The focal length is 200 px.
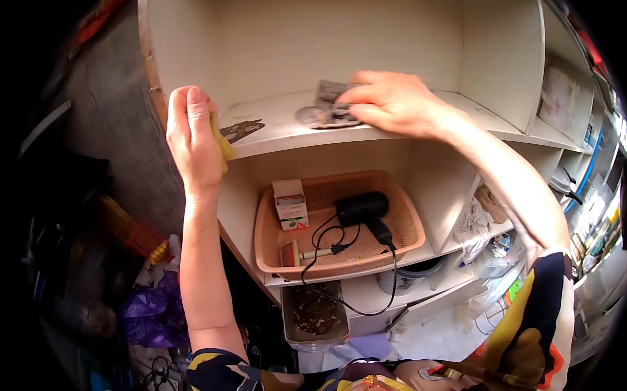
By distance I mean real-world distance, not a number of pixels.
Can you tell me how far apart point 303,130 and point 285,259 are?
0.357m

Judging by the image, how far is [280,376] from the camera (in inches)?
8.89

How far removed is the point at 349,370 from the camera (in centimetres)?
20.0

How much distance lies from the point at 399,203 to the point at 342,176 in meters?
0.176

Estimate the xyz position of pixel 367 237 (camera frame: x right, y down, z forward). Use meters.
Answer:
(0.147, 0.114, 0.537)

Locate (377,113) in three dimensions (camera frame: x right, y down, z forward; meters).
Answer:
(0.068, -0.090, 0.202)

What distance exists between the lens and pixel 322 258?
502mm

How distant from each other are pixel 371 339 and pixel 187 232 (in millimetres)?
1362

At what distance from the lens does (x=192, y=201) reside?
196 mm

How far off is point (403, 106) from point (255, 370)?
0.374 meters

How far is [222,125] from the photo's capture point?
1.023 feet

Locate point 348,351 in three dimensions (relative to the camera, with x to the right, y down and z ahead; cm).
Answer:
(21.7, 103.1, 104.5)

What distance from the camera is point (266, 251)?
449 millimetres

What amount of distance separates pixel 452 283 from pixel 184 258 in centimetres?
96.4

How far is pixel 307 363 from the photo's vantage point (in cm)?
105.1

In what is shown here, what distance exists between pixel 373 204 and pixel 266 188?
29.7 cm

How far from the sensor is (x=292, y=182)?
1.747ft

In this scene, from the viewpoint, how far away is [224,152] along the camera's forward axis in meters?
0.211
